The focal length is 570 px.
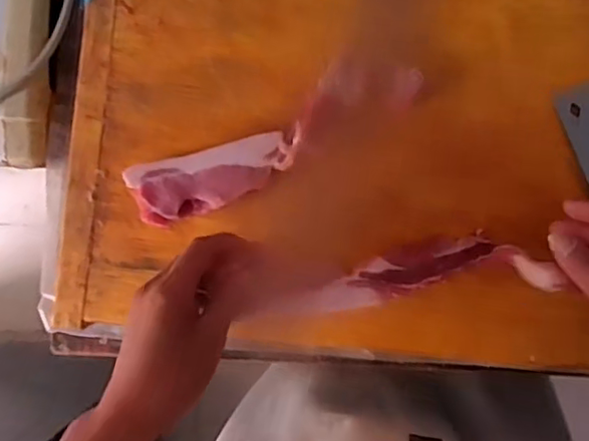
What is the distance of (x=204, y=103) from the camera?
0.551 meters

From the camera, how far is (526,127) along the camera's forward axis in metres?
0.493

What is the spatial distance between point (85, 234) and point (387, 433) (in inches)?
13.22

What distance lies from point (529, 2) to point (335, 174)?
0.788 feet

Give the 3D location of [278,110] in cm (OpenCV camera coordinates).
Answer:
(-1.5, -10.7, 55.0)

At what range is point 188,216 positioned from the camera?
21.16 inches

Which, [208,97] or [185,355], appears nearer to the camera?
[185,355]

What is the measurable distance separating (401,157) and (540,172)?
0.412 feet

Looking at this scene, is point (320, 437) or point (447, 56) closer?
point (447, 56)

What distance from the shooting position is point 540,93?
1.615ft

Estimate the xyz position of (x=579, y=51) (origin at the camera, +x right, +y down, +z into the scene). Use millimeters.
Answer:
(261, -154, 486)

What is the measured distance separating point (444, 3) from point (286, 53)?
0.506ft

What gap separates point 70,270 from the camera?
0.575 m

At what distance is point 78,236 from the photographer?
0.572 metres

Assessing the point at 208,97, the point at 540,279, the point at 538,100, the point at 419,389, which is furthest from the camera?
the point at 419,389

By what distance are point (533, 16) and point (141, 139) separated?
0.382 m

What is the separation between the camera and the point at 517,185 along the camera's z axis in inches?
19.59

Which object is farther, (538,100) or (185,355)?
(538,100)

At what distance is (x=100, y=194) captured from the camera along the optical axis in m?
0.566

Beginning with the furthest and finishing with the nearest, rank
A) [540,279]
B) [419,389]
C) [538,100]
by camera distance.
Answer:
[419,389]
[538,100]
[540,279]

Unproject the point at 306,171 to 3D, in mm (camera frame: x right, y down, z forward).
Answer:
(12, -45, 520)

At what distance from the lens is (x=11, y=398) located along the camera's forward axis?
5.109ft

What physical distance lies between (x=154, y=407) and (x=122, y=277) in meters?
0.175
